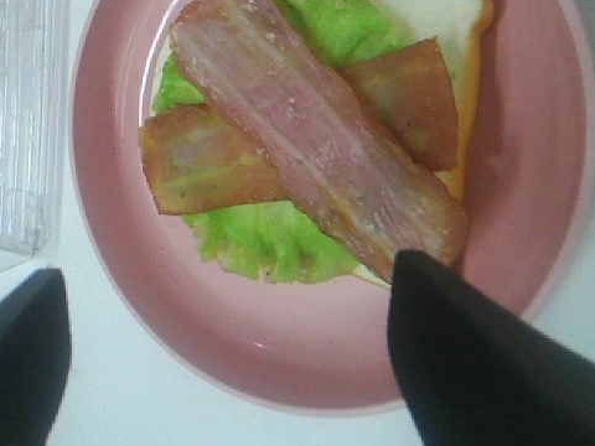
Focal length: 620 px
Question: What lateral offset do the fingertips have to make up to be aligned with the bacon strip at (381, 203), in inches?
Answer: Right 2.1 inches

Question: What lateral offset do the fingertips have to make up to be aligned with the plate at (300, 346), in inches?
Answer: Right 1.4 inches

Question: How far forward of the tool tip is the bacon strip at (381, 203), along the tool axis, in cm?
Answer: 7.8 centimetres

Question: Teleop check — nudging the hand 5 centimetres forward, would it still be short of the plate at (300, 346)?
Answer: Yes

